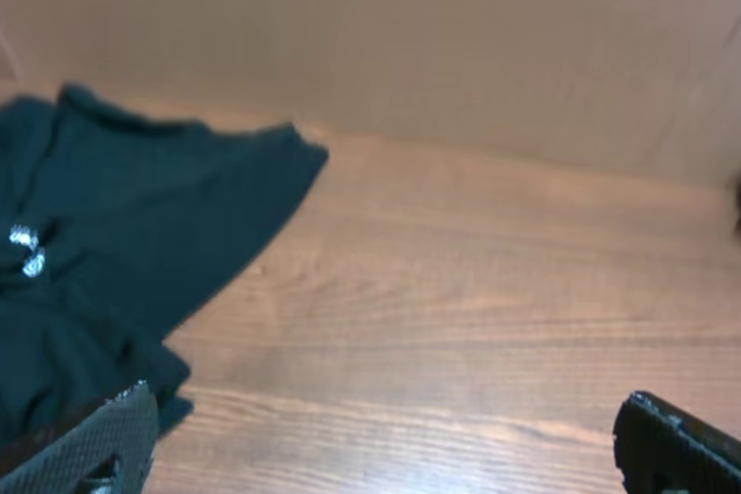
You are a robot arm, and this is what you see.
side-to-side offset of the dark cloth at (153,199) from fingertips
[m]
Left 0.216 meters.

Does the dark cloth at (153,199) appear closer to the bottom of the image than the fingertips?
No.

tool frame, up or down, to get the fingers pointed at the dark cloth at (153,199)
Down.

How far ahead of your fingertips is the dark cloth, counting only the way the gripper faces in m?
0.341 meters.

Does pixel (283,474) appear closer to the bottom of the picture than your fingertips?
Yes.

